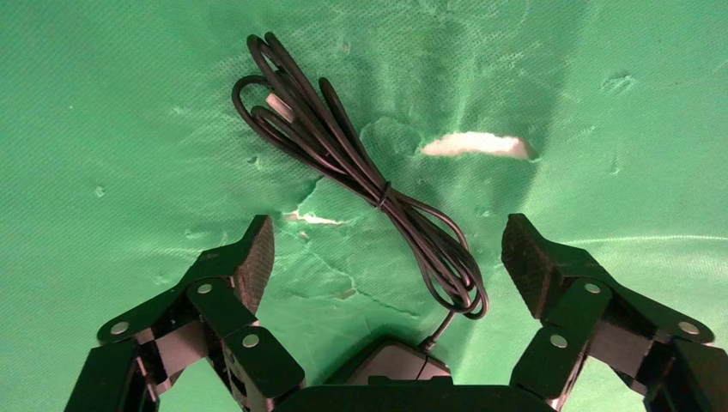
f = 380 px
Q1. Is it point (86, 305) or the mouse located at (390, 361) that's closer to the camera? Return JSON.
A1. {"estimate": "point (86, 305)"}

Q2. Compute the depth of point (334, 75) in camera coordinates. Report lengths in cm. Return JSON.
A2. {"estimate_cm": 13.1}

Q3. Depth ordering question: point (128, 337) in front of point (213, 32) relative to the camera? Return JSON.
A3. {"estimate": true}

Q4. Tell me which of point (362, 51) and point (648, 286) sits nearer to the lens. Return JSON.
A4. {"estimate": "point (362, 51)"}

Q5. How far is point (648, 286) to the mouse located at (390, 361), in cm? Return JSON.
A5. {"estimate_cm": 15.6}

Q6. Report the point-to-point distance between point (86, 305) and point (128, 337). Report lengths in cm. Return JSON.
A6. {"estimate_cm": 9.0}

